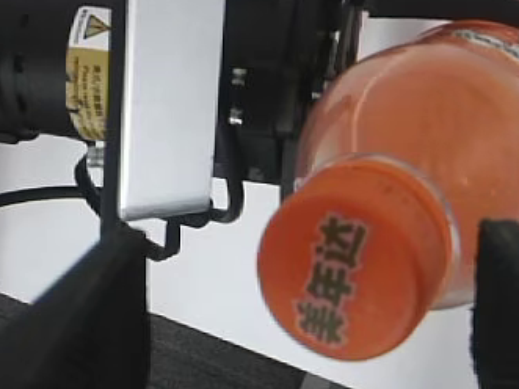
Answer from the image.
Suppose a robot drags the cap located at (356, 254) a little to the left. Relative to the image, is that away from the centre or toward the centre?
Toward the centre.
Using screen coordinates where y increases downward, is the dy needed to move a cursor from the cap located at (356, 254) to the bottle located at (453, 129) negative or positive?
Negative.
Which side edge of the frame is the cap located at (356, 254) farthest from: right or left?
Left.
